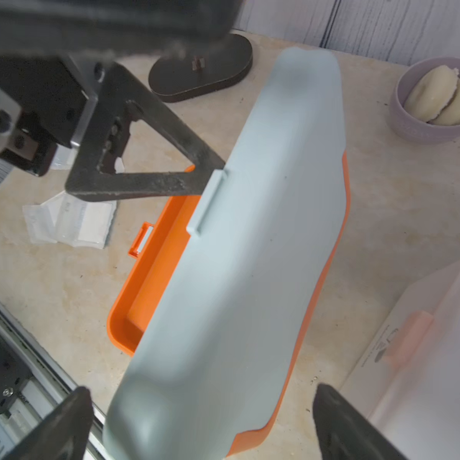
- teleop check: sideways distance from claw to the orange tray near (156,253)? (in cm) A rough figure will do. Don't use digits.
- six centimetres to the left
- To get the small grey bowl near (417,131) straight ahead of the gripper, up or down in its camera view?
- up
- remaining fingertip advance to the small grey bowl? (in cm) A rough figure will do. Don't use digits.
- thirty-one centimetres
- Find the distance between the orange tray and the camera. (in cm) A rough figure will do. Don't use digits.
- thirty-one centimetres
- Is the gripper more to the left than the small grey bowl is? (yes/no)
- yes
